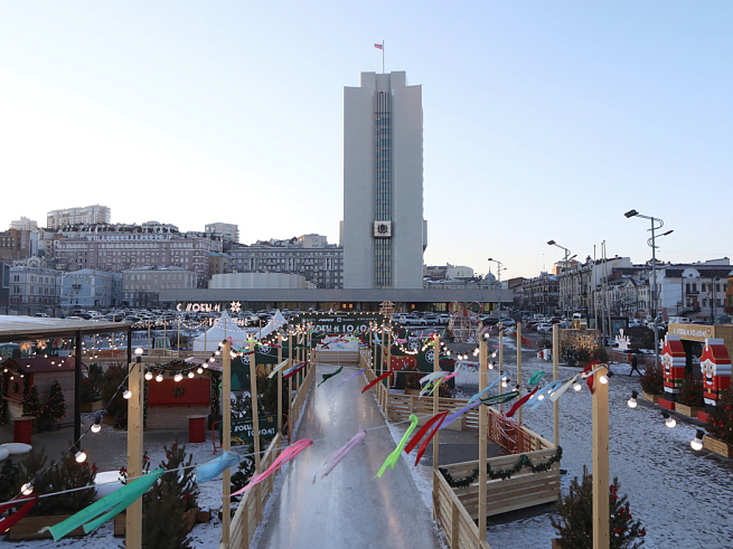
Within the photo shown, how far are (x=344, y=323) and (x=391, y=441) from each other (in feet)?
35.0

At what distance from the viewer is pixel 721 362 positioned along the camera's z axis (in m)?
16.9

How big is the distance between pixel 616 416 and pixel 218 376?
15.1 meters

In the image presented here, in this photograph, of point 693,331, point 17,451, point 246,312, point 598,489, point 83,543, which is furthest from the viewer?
point 246,312

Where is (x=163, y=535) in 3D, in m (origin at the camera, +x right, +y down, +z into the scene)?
(-3.10, 3.99, 7.59)

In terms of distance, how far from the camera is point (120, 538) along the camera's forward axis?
923 cm

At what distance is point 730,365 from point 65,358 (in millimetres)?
22923

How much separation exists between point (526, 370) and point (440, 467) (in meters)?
22.3

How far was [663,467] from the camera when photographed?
44.7 feet

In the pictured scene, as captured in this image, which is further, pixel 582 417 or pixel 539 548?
pixel 582 417

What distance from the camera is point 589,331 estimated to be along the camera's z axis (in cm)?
3910

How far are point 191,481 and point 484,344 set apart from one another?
20.3 ft

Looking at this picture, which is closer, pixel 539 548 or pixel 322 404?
pixel 539 548

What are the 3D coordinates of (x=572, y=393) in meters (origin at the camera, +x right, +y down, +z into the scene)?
(10.12, 5.86, 24.95)

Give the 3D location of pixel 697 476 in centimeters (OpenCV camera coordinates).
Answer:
(844, 518, 1301)

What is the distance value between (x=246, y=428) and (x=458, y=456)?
6.11m

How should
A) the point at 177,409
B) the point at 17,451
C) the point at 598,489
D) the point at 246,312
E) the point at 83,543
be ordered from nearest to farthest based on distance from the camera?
the point at 598,489 → the point at 83,543 → the point at 17,451 → the point at 177,409 → the point at 246,312

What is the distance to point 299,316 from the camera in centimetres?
2753

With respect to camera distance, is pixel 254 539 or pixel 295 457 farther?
pixel 295 457

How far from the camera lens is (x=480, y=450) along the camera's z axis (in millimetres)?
8460

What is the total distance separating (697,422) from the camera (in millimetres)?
18967

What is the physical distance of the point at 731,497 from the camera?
11627 millimetres

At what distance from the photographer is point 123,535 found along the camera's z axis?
30.5 feet
